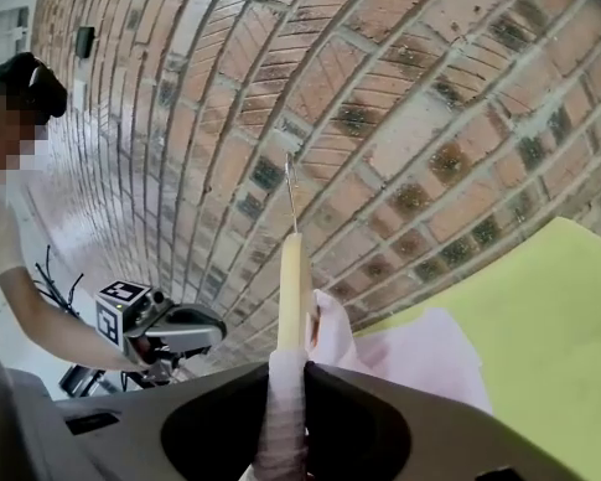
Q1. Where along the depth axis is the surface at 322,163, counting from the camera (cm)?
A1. 25.9 cm

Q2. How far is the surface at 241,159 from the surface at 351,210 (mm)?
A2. 192 mm

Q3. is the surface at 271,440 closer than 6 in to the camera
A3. yes

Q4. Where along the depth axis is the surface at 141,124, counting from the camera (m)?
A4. 0.293 m

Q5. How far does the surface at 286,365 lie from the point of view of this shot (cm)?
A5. 8.5 cm

